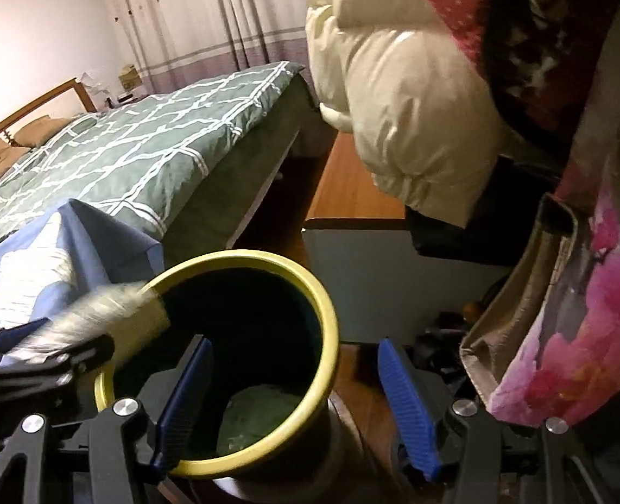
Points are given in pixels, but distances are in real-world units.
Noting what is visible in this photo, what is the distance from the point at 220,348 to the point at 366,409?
0.591m

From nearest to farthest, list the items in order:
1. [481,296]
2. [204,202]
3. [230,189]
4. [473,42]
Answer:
1. [473,42]
2. [481,296]
3. [204,202]
4. [230,189]

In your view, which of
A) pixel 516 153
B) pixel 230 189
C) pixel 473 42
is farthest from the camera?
pixel 230 189

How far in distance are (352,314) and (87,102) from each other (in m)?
3.148

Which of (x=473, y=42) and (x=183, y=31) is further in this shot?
(x=183, y=31)

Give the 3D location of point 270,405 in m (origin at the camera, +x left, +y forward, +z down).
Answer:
(0.051, 0.409, 0.205)

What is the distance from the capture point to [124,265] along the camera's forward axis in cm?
52.9

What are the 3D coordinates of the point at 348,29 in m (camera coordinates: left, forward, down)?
(-0.028, 0.189, -0.151)

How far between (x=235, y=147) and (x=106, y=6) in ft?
9.733

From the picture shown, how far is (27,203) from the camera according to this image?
1.096 m

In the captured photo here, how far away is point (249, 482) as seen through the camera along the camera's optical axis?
1.207 ft

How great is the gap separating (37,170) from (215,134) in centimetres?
140.4

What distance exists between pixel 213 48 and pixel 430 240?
3.014 m

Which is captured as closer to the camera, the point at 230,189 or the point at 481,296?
the point at 481,296

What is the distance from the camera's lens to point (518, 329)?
19.1 centimetres

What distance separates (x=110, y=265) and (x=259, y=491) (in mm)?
430

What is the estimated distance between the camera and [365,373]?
2.960ft

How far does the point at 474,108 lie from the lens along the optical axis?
0.152 metres

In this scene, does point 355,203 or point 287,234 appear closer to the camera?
point 355,203

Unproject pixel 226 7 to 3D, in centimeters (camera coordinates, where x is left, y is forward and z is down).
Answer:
(68.7, 224.4, -211.7)

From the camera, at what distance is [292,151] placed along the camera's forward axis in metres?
2.160

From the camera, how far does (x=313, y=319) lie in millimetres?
306

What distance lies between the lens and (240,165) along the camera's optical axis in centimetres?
123.6
